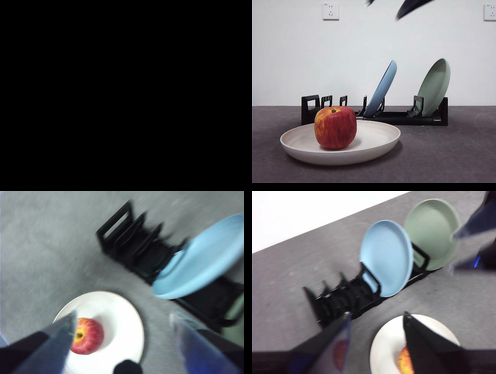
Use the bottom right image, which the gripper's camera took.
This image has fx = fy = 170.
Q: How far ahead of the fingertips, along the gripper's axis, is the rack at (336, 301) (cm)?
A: About 32.3 cm
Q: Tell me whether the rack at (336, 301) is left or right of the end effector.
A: Left
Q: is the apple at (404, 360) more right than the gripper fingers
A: Yes
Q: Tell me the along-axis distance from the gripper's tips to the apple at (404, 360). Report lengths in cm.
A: About 15.1 cm
